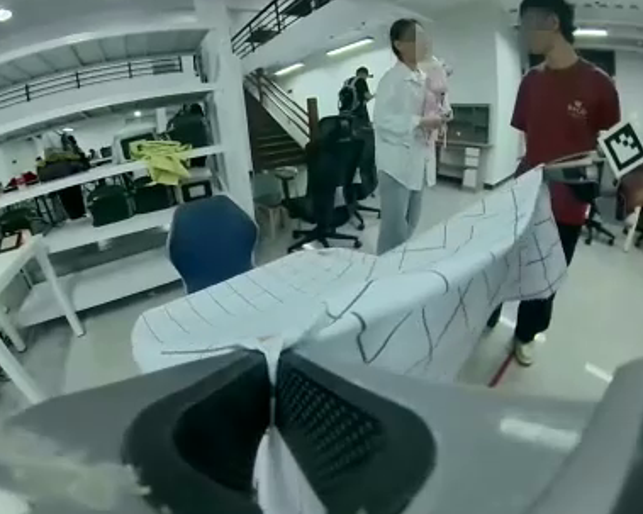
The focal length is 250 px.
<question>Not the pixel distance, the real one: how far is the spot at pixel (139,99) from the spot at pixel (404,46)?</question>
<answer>1.52 meters</answer>
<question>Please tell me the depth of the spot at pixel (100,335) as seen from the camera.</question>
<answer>1.26 meters</answer>
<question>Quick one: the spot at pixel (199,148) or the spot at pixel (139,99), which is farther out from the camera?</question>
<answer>the spot at pixel (199,148)</answer>
